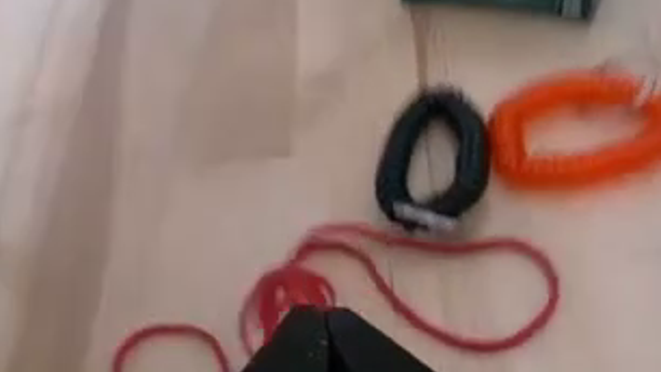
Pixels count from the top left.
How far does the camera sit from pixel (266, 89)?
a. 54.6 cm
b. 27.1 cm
b.

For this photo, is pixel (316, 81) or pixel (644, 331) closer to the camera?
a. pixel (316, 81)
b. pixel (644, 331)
b.

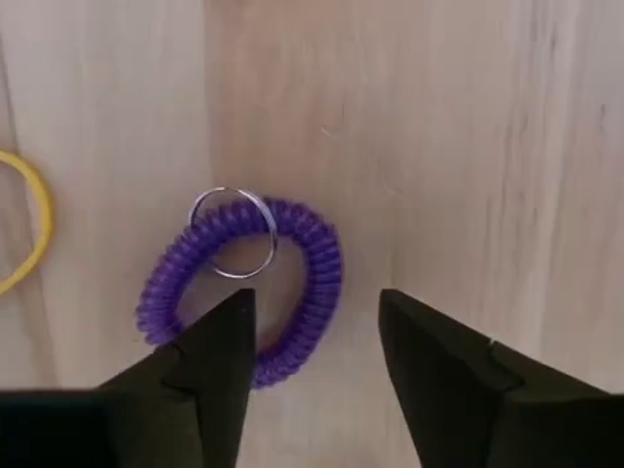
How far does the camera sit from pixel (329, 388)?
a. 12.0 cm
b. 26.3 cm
a.

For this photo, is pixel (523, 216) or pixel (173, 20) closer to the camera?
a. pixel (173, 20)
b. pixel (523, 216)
a.

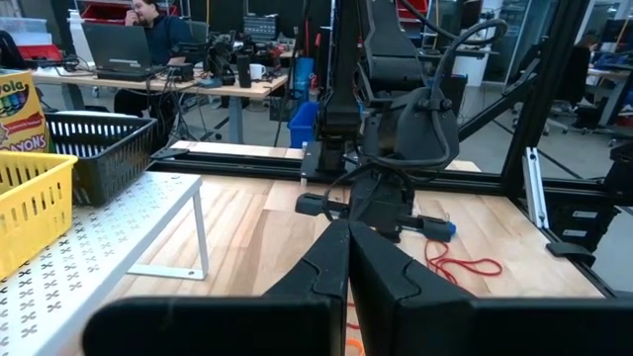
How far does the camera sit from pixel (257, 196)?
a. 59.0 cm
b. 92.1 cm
a.

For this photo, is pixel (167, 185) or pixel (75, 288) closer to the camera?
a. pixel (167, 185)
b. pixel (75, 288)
b.

